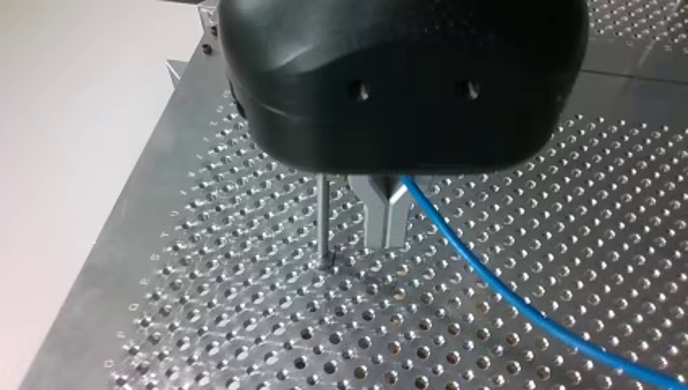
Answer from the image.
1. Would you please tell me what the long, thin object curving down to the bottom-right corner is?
It is a blue cable or tube.
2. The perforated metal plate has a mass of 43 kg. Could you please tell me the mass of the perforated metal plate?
43 kg
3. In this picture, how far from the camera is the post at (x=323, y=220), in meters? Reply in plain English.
Its depth is about 0.33 meters.
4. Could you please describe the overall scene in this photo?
The photo looks down on a metal plate covered with a regular grid of holes, with letters marked along its left side. A rounded black device with gray jaws fills the top of the view, and a thin metal rod stands nearby. A blue cable curves away toward the lower right, and a pale, plain surface is visible on the left.
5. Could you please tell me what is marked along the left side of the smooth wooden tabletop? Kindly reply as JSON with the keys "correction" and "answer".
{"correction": "The surface is not smooth wood; it is a metal plate full of holes.", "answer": "Letters are marked along its left side."}
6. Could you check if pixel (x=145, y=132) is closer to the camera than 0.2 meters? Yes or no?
No
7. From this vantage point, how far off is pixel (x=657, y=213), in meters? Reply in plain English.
Somewhere near 0.41 meters.
